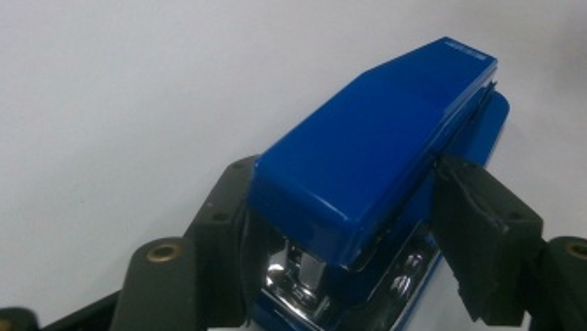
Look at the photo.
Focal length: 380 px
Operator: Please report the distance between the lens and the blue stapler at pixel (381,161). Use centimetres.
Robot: around 6.5 cm
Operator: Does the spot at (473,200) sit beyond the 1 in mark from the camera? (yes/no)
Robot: yes
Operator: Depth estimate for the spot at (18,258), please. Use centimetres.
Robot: around 11.8 cm
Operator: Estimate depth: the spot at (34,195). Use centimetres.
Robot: around 13.2 cm
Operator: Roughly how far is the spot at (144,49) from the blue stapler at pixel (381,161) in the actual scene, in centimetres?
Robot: around 15.8 cm
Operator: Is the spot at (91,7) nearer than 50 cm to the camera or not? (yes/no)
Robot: yes
